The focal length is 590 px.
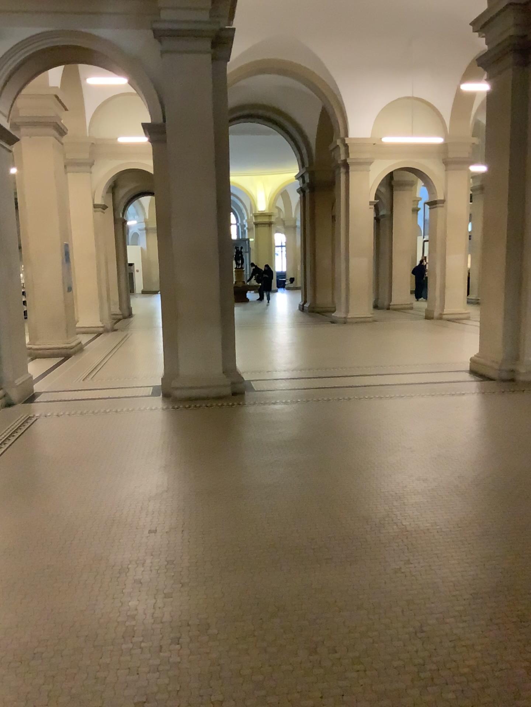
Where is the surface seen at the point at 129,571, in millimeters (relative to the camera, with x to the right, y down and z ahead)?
(-683, 1151, 2982)

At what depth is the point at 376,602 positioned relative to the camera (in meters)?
2.67

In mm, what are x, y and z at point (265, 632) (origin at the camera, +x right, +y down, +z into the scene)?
(5, 1213, 2477)

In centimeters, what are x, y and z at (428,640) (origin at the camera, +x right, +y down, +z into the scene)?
(67, 121, 240)

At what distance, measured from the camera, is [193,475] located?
4305 mm

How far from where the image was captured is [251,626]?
8.25 ft

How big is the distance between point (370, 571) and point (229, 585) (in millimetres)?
707

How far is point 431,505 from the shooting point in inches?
145

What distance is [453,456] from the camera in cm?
455

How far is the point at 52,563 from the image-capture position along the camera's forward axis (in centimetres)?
309

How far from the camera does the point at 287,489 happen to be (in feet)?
13.2

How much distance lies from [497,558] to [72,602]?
6.98ft

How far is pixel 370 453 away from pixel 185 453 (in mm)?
1494

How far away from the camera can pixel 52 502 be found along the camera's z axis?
152 inches

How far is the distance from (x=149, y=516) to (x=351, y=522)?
124cm

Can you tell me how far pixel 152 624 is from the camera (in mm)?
2543
